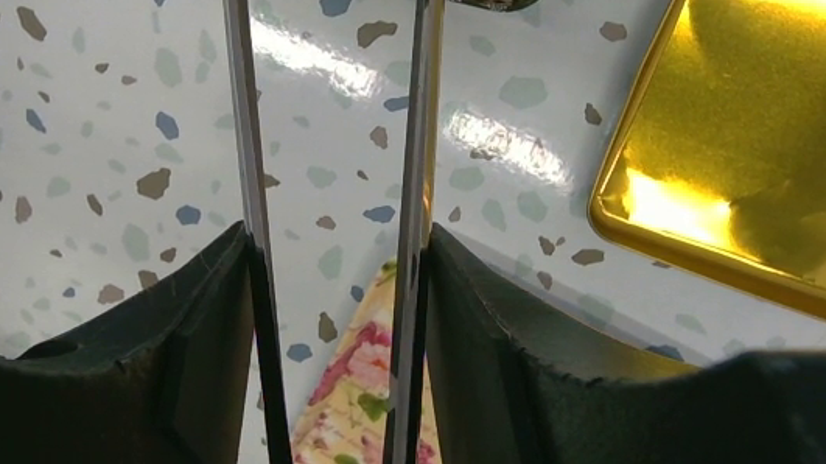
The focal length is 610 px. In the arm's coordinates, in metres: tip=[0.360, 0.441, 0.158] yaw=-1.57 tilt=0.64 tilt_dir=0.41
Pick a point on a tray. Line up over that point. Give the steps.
Tray: pixel (713, 182)
Where the gripper would land: (431, 114)
Gap right in the image ~ 0.119 m
Gap up in the image ~ -0.021 m
Image right, in the arm's axes = (cos(yaw), sin(yaw)) = (cos(-1.57), sin(-1.57)) = (0.001, -1.000)
Image up, in the arm's axes = (-sin(yaw), cos(yaw)) = (1.000, 0.001)
Move = gap right * image right + gap up * image up = 0.119 * (0.001, -1.000) + (-0.021) * (1.000, 0.001) = (-0.021, -0.119) m
Target = tip + move = (0.360, 0.441) + (-0.021, -0.119) = (0.339, 0.322) m
Length of the move = sqrt((-0.021)**2 + (-0.119)**2) = 0.121 m
Lined up to begin with (within 0.02 m)? 0.121 >= 0.02, so no
